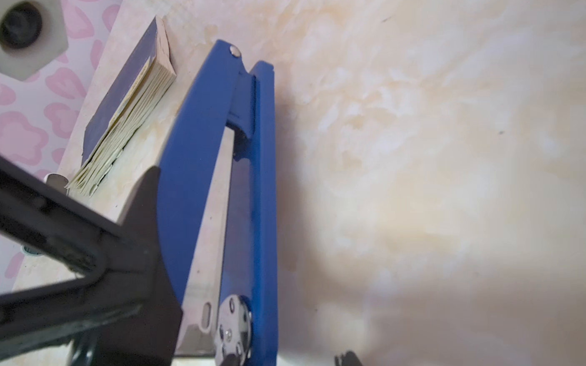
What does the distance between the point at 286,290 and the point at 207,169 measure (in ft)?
0.209

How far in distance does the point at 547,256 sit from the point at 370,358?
63 mm

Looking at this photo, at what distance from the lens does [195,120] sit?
0.118m

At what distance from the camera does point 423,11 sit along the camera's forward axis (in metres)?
0.136

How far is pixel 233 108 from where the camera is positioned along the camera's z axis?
13.5cm

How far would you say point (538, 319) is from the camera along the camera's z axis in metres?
0.078

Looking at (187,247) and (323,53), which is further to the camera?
(323,53)

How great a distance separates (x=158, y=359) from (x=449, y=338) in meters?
0.090

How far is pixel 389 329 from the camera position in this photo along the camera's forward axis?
0.324 ft

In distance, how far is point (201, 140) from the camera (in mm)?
116

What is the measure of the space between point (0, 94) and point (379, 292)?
27.14 inches

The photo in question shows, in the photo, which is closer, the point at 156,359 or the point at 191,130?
the point at 156,359

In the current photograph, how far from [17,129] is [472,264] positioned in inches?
27.83

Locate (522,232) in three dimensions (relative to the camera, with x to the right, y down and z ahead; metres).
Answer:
(0.071, 0.015, 0.087)

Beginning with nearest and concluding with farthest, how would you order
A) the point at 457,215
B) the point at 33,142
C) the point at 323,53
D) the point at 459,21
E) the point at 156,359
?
the point at 156,359, the point at 457,215, the point at 459,21, the point at 323,53, the point at 33,142

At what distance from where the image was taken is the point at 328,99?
15.3 cm

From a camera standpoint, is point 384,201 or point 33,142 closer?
point 384,201

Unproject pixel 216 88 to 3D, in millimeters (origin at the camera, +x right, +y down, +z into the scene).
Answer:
(-35, -40, 132)

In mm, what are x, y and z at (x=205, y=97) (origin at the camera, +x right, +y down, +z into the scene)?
(-39, -35, 126)

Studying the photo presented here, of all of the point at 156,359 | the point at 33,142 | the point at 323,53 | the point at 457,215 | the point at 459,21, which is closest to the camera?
the point at 156,359

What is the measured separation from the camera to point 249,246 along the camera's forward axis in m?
0.109

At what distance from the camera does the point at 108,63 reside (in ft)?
1.546

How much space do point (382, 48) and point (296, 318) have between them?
0.417 ft
